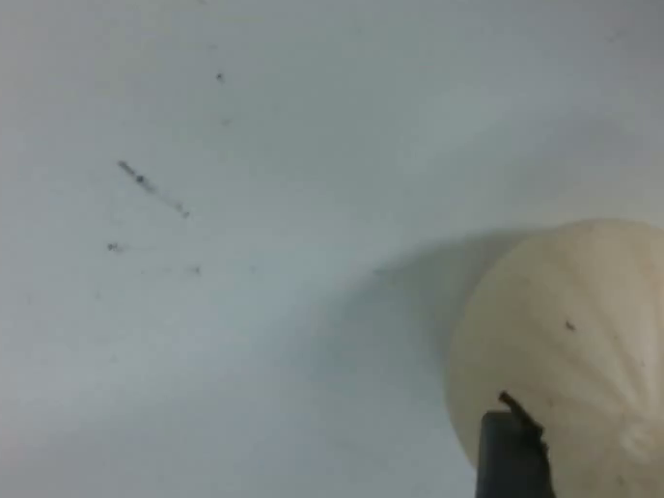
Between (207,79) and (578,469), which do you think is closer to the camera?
(578,469)

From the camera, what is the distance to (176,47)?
15.0 centimetres

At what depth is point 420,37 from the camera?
149mm

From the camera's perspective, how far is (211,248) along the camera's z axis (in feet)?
0.512

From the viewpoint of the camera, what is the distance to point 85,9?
0.149 meters

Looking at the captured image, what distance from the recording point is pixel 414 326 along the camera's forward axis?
15.9 cm

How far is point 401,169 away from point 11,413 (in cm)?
8.4

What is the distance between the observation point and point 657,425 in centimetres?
12.4

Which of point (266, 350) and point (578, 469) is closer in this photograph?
point (578, 469)

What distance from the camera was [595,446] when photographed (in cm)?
12.5

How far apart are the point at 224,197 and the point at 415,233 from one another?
0.034 m

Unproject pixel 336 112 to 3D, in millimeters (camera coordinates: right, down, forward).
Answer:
(1, -24, 152)

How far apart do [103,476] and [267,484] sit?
0.030 m

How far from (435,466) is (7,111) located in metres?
0.100

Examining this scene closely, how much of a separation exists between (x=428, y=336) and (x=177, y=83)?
63 millimetres

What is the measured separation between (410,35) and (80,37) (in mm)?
56

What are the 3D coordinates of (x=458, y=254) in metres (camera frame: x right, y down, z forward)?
(0.023, 0.001, 0.156)

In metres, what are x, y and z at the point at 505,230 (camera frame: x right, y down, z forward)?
(0.031, -0.003, 0.156)

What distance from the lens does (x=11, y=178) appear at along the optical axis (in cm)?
15.4

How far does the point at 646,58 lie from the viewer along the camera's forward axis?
150 mm

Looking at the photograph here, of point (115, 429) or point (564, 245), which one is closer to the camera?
point (564, 245)
